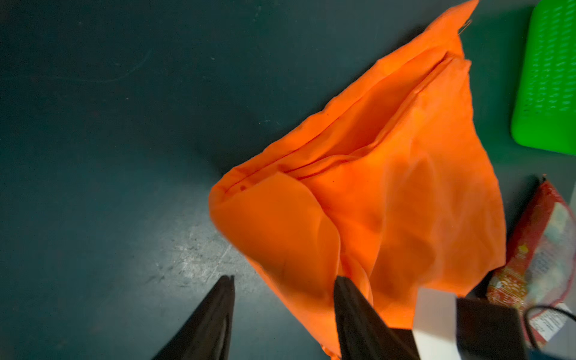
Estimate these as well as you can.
What's the camera's distance to point (420,93), in centimeters? Return JSON. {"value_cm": 19.8}
Roughly how far is point (420,93) from point (80,96) in the actual scene, in centimeters? Return JSON. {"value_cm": 27.6}
Tell me the distance between point (92,35) and point (482,98). (Unit: centimeters) Return JSON. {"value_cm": 41.4}
Give me the depth of point (471,253). (Unit: centimeters) Return JSON. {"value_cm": 28.0}
